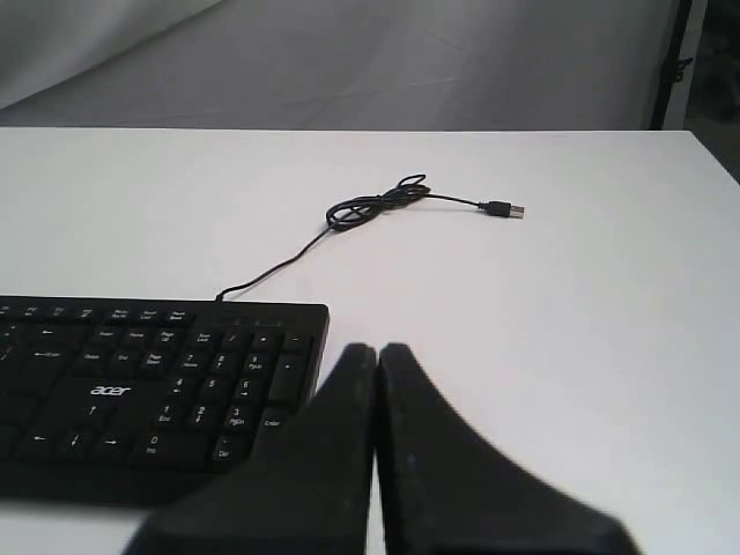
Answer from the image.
<question>From the camera's point of view, is the surface at (731, 78) or the keyboard located at (162, 387) farther away?</question>
<answer>the surface at (731, 78)</answer>
<question>Give me the range from the camera to the surface at (423, 51). No need to be exact.</question>
<answer>about 1058mm</answer>
<question>Of the surface at (167, 333) and the surface at (180, 153), which has the smaller depth?</question>
<answer>the surface at (167, 333)</answer>
<question>Estimate depth: the surface at (435, 340). No need to be exact.</question>
<answer>about 374mm</answer>
<question>Camera-to-surface at (451, 433) range? No need to be exact.</question>
<answer>about 80mm</answer>
